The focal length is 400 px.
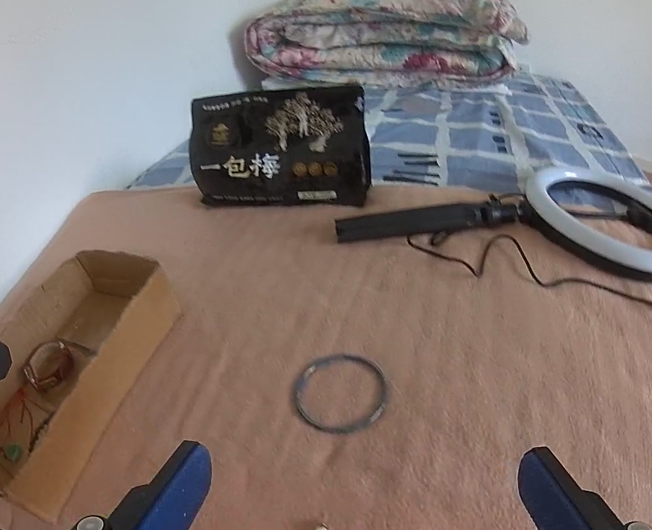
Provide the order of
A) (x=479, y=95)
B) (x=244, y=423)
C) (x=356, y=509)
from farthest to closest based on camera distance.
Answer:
1. (x=479, y=95)
2. (x=244, y=423)
3. (x=356, y=509)

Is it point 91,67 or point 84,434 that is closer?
point 84,434

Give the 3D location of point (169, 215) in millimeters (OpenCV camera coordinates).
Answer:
(-230, -79, 551)

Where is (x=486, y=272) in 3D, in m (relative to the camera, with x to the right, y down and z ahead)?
(0.159, 0.004, 0.374)

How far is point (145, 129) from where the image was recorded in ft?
2.560

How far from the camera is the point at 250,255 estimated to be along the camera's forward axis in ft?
1.457

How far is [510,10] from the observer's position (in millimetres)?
783

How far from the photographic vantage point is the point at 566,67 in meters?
1.146

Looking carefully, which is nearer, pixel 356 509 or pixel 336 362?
pixel 356 509

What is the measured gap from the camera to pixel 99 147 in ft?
2.190

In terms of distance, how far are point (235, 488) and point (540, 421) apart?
0.745 feet

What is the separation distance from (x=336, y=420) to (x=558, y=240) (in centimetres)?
31.6

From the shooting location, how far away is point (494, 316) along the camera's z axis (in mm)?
329

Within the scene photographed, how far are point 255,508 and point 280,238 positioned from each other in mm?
305

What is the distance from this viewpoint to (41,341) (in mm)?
367

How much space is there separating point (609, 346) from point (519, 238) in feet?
0.548

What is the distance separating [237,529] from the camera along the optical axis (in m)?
0.213

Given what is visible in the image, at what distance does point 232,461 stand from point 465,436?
0.168 meters

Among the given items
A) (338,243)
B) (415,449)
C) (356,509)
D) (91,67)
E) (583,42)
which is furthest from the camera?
(583,42)

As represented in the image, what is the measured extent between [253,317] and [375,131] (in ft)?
1.687

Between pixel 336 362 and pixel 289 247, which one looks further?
pixel 289 247

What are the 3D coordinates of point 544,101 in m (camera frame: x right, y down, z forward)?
(0.583, -0.481, 0.915)

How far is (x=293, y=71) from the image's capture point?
1025 mm
